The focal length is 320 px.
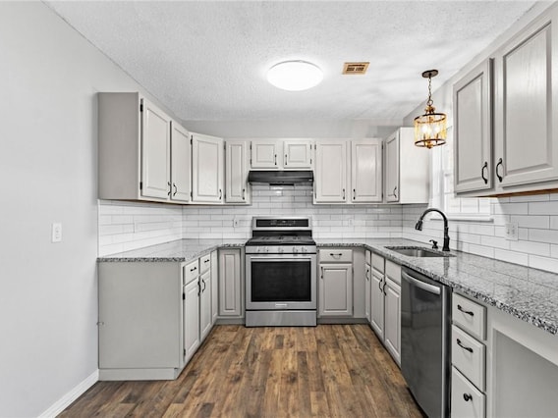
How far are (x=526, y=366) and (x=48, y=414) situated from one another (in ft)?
8.67

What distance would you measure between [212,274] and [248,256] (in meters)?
0.43

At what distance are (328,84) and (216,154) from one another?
1.59m

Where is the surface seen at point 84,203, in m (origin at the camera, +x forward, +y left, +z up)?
(2.39, 1.40, 0.04)

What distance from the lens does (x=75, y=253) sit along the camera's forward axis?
2.27 metres

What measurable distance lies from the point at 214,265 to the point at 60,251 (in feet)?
5.55

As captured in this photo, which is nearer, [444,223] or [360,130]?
[444,223]

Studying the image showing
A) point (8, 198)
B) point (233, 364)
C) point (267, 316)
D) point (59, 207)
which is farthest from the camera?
point (267, 316)

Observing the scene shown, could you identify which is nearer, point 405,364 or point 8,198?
point 8,198

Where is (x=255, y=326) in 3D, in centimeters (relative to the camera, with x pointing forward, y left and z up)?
(365, 26, -133)

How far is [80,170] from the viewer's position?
7.69ft

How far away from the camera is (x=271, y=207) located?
4.30m

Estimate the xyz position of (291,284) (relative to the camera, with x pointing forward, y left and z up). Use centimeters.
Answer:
(364, -14, -85)

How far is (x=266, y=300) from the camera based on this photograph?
3.65 metres

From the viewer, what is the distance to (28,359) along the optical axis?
6.18ft

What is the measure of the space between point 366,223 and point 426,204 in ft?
2.95

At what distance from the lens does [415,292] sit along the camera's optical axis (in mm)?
2070

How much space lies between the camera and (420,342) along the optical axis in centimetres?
199

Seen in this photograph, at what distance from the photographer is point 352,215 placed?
14.0 ft

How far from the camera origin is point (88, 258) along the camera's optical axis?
243cm

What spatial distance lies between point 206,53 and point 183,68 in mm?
383

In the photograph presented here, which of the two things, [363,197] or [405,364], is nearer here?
[405,364]

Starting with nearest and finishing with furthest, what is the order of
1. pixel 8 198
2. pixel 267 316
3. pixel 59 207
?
pixel 8 198
pixel 59 207
pixel 267 316
